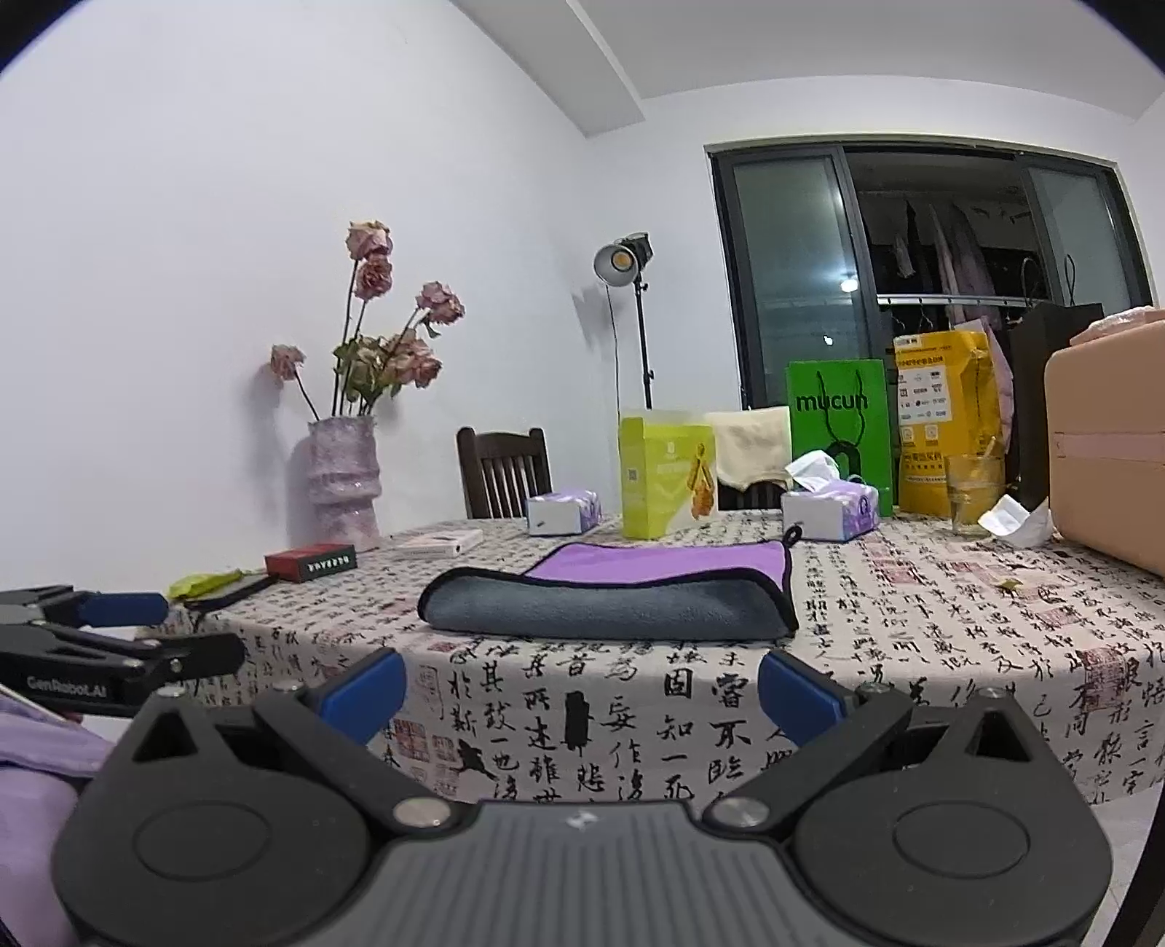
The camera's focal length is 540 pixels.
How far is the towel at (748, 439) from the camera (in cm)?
180.5
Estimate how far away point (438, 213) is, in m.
1.271
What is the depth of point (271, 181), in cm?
76.6
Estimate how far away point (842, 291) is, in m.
2.111
